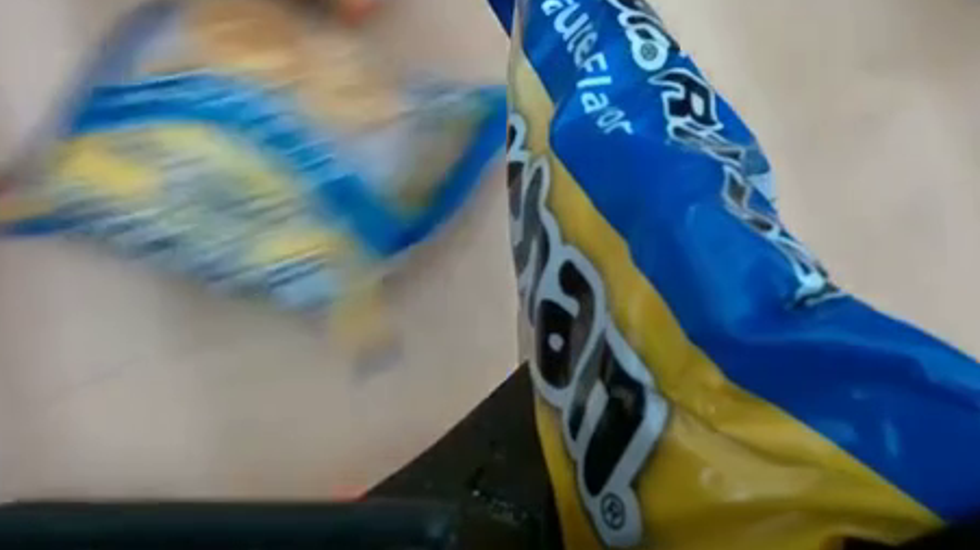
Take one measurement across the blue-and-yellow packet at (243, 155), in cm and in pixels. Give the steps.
True size ~ 12.2 cm
Edges: (80, 84), (428, 236)
Size in the image = sqrt((428 - 80)**2 + (236 - 84)**2) = 380 px
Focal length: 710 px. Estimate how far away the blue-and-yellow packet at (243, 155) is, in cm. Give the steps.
Depth = focal length * true size / size in the image = 710 * 12.2 / 380 = 22.8 cm
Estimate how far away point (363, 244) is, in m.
0.216
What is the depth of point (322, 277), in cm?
21.3
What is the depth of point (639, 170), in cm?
7.1
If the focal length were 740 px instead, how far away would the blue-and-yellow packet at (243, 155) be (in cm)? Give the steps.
Depth = focal length * true size / size in the image = 740 * 12.2 / 380 = 23.8 cm
